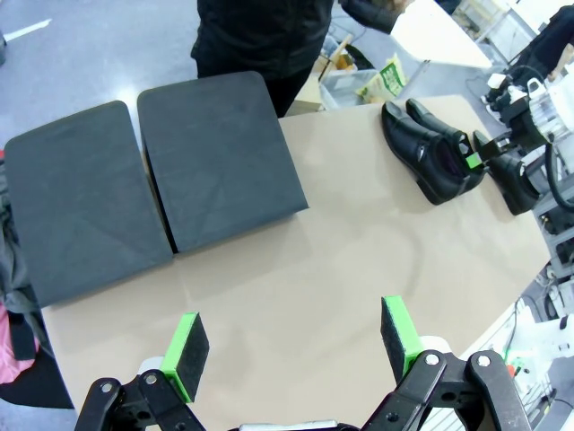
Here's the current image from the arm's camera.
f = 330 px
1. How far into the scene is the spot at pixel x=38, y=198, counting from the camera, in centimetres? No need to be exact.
Maybe 36 centimetres.
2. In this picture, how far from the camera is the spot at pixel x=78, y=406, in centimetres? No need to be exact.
Maybe 35 centimetres.
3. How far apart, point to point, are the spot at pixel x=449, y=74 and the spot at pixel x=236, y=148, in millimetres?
Best guess: 2952 millimetres.
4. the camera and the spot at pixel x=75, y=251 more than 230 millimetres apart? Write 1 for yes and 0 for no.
1
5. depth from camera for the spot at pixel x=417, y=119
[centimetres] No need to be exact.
Around 73 centimetres.
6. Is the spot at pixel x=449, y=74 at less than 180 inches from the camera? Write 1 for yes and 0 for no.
1
